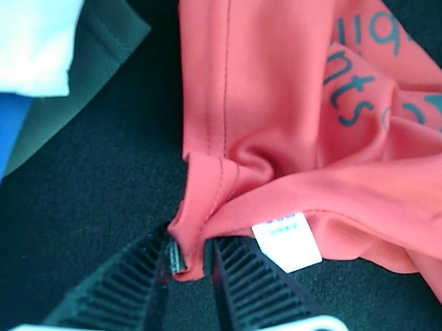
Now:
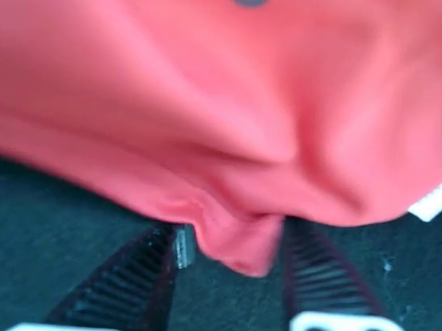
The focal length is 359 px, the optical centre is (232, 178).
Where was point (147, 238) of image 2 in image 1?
on the gripper
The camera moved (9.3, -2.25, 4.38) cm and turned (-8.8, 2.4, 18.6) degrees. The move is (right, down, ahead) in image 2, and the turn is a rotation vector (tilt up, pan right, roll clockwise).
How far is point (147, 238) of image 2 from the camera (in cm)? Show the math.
Same point in image 1: it moves with the camera, so can't triangulate
Depth by eye: about 11.3 cm
